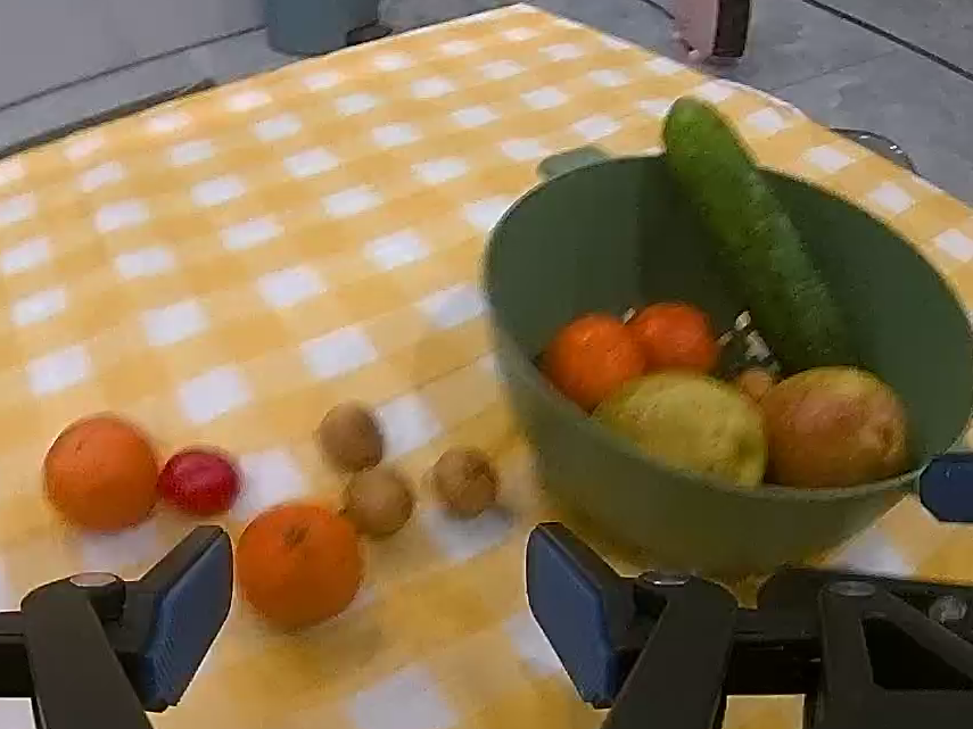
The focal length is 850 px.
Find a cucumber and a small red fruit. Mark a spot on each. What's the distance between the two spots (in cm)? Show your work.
Cucumber: pixel (750, 230), depth ≈ 32.2 cm
Small red fruit: pixel (198, 479), depth ≈ 31.5 cm
Difference across the image ≈ 24.1 cm
Depth difference = 32.2 − 31.5 = 0.7 cm
Total distance = √(difference across the image² + depth difference²) = √(24.1² + 0.7²) = 24.1 cm
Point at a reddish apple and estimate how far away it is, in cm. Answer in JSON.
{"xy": [837, 427], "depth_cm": 26.8}
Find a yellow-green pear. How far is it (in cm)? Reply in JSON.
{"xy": [689, 427], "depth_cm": 26.7}
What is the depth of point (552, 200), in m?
0.351
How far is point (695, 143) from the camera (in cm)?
33.2
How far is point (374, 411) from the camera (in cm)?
36.5
